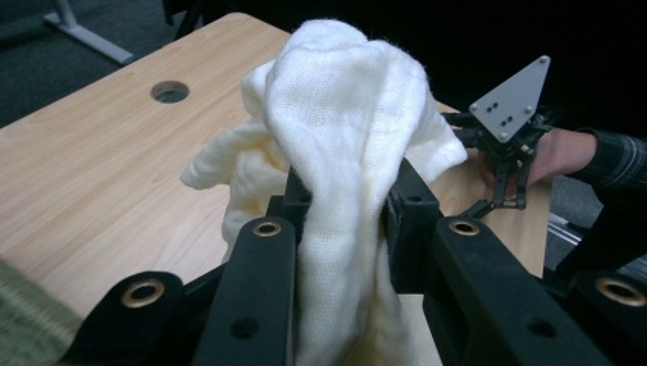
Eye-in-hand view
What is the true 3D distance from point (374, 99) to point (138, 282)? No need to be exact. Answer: 3 inches.
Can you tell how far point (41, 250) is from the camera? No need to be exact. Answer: 12 inches.
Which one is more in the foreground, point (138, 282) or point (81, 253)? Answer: Point (138, 282).
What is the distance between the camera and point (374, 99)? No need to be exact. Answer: 4 inches.
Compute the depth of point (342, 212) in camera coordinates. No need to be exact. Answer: 3 inches.
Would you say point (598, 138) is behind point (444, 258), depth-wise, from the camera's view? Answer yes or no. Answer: Yes.
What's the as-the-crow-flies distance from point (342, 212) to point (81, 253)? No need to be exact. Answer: 13 inches.
